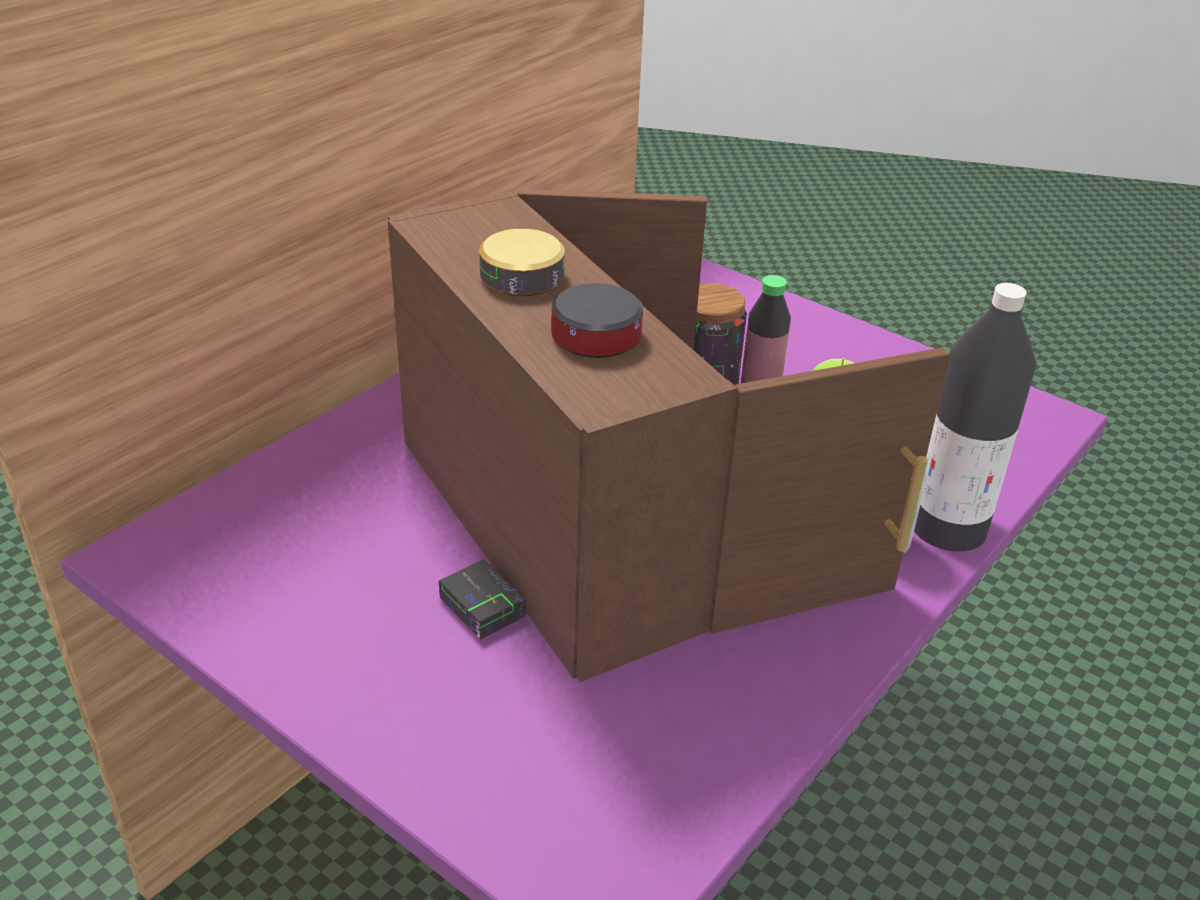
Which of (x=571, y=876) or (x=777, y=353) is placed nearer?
(x=571, y=876)

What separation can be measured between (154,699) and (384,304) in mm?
589

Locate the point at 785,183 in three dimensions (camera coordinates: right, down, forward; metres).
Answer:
(0.565, -0.812, 3.737)

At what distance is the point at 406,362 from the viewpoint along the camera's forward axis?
1417mm

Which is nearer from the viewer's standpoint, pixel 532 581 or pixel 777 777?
pixel 777 777

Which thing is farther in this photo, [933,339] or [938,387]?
[933,339]

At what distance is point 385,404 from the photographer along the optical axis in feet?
5.193

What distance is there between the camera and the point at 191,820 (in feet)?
5.680

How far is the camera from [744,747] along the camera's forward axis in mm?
1151

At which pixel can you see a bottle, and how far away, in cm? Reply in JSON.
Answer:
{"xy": [976, 425], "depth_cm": 128.5}

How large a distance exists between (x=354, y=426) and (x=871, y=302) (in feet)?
6.373

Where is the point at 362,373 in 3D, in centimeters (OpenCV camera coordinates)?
(-31.7, -10.2, 163.8)

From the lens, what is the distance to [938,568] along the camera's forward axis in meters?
1.362

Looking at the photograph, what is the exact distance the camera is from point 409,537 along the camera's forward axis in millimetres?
1375

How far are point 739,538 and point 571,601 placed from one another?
6.94 inches

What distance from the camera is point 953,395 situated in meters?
1.288

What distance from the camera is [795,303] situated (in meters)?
1.828

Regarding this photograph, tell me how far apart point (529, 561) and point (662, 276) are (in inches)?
16.38
